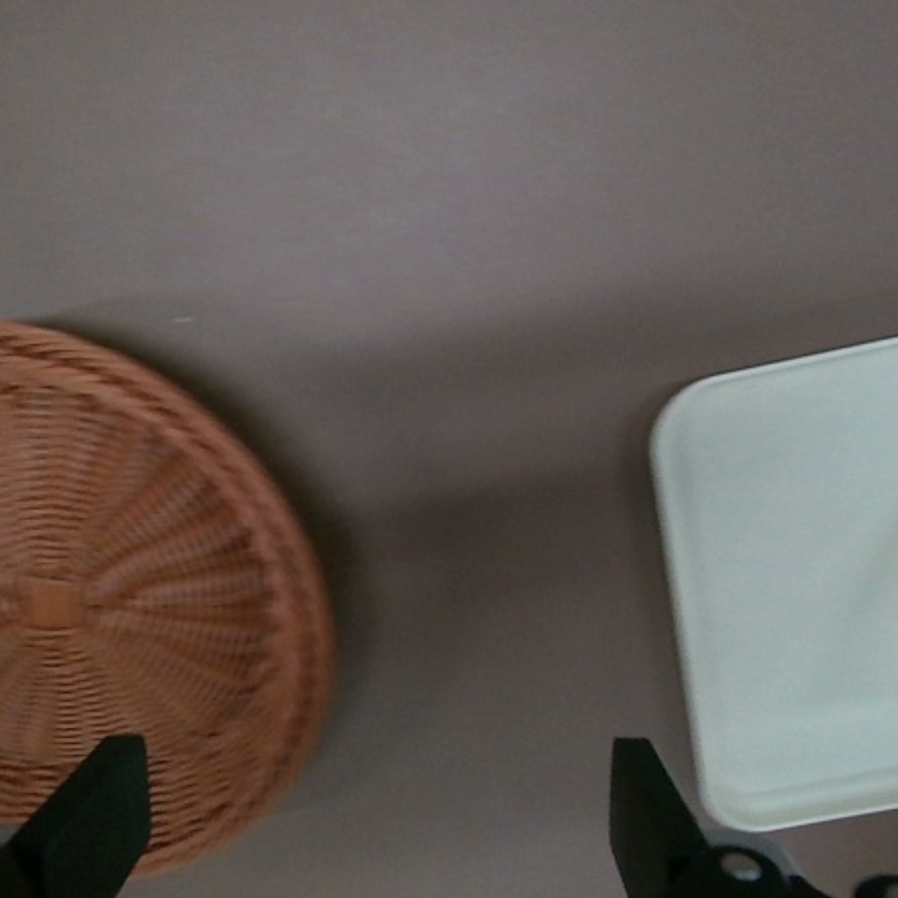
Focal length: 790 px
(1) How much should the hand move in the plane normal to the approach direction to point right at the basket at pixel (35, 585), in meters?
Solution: left 0.197; down 0.033
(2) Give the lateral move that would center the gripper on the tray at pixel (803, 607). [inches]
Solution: right 8.0
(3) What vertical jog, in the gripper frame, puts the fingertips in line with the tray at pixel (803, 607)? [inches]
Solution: down 1.9
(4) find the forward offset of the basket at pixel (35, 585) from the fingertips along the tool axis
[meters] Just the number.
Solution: 0.238
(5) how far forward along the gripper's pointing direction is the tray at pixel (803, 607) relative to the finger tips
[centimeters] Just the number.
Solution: 24.2
